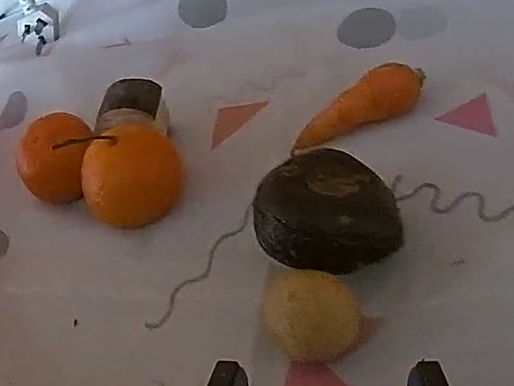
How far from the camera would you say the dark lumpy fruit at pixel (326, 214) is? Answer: 15.7 cm
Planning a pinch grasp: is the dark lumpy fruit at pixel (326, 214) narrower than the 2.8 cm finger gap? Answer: no
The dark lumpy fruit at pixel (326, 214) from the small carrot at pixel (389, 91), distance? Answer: 7.5 cm
